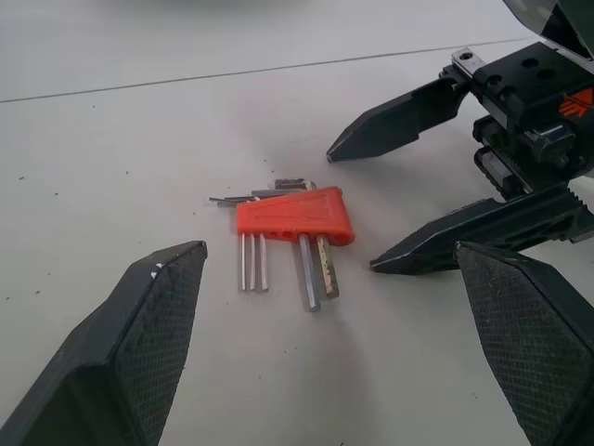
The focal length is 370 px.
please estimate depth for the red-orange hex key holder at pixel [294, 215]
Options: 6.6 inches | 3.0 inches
6.6 inches
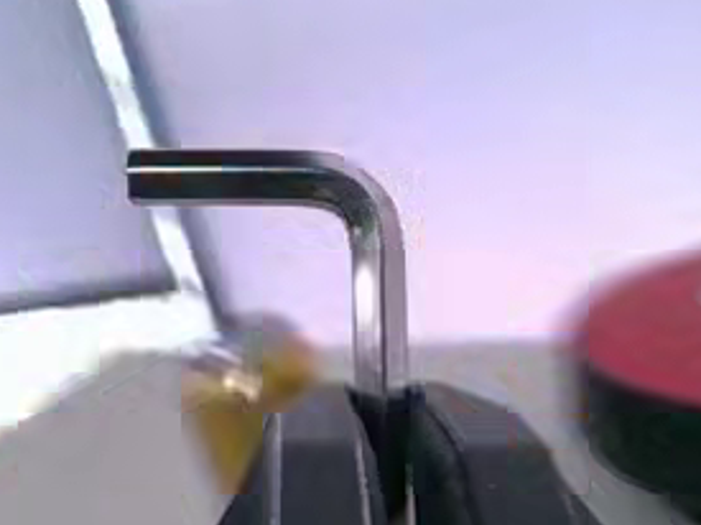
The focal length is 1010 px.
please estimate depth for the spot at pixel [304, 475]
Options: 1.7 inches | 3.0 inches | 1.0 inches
3.0 inches
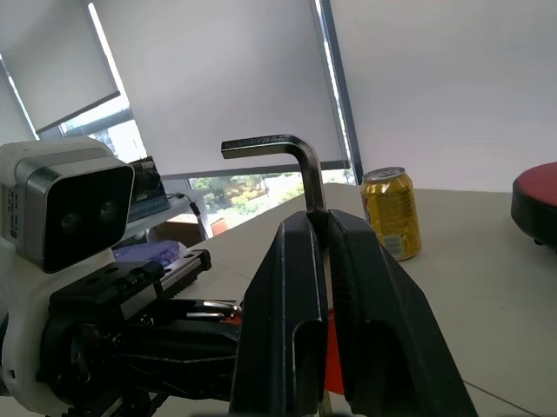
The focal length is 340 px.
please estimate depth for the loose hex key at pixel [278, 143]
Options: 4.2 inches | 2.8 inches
4.2 inches
